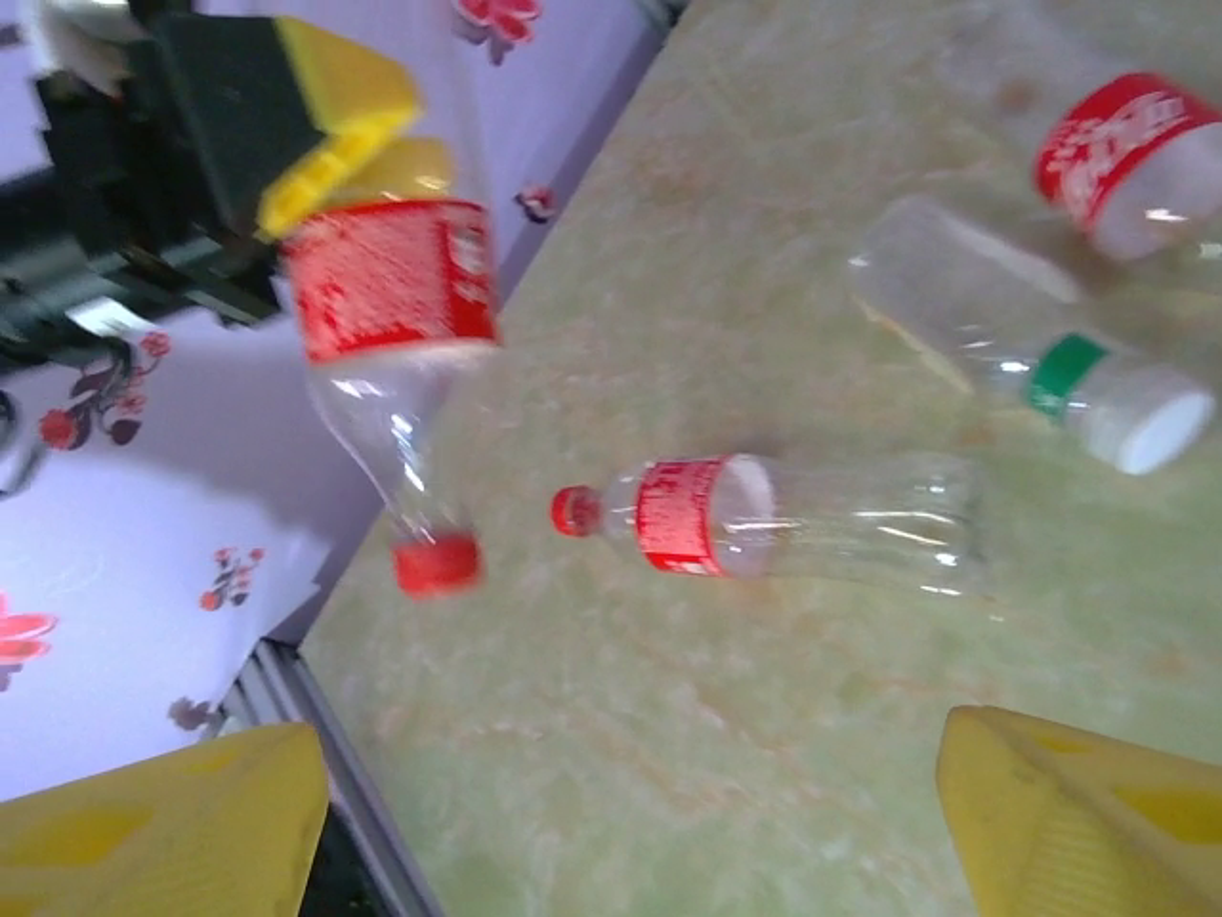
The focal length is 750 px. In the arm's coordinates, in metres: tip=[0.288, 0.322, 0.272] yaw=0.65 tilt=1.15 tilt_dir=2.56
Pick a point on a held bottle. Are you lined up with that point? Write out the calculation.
Held bottle: at (392, 316)
Where the gripper would land if lowered straight down: (1080, 881)
Error right in the image ≈ -0.091 m
Error up in the image ≈ 0.142 m
Image right, in the arm's axes = (cos(yaw), sin(yaw)) = (cos(0.65), sin(0.65)) = (0.796, 0.605)
Image up, in the arm's axes = (-sin(yaw), cos(yaw)) = (-0.605, 0.796)
Move = error right · image right + error up · image up = -0.091 · (0.796, 0.605) + 0.142 · (-0.605, 0.796) = (-0.158, 0.058) m
Target = tip + move = (0.288, 0.322) + (-0.158, 0.058) = (0.130, 0.380) m
Length of the move = √((-0.158)² + 0.058²) = 0.168 m
Lined up (within 0.02 m)? 0.168 ≥ 0.02, so no
